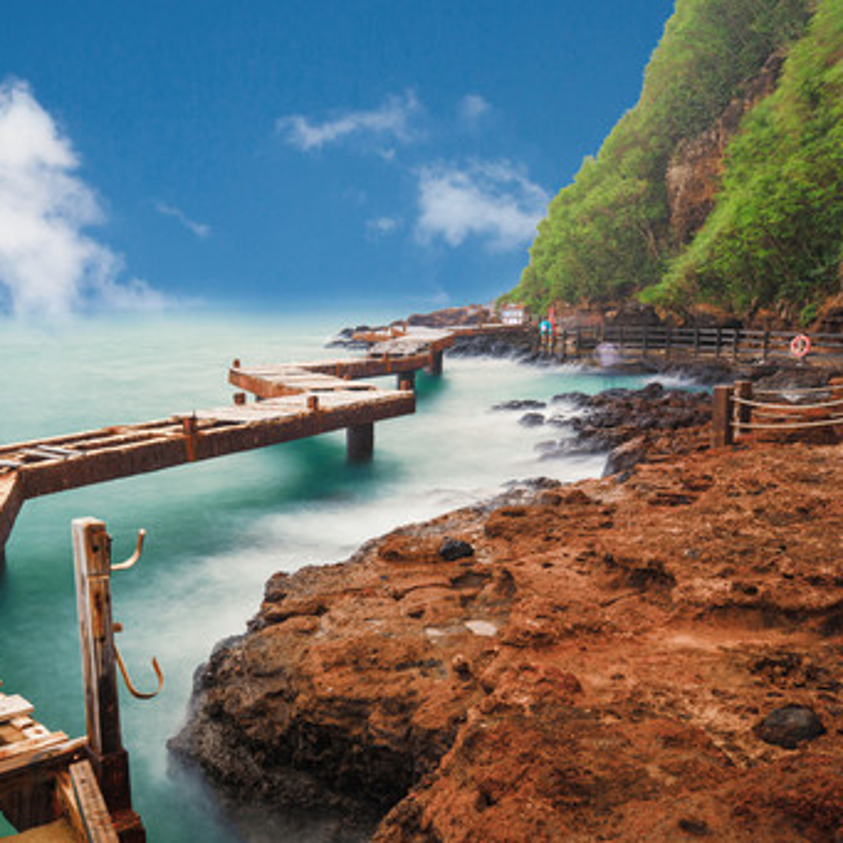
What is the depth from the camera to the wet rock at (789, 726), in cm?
410.9
